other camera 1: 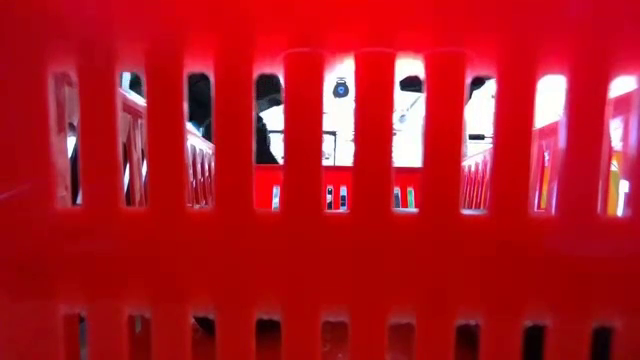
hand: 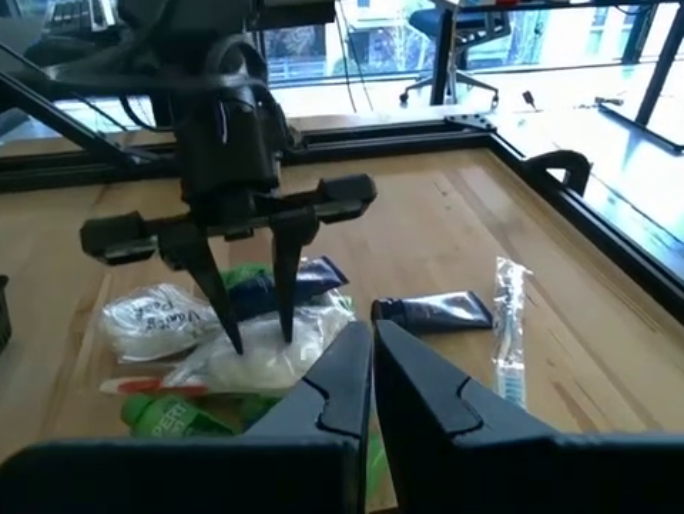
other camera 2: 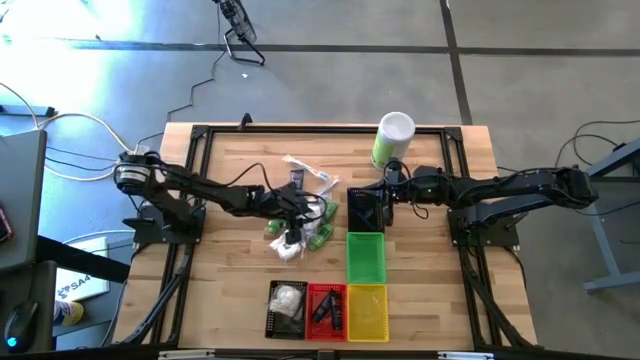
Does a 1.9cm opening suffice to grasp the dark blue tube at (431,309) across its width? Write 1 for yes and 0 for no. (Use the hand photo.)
0
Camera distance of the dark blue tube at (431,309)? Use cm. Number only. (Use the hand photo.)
37.7
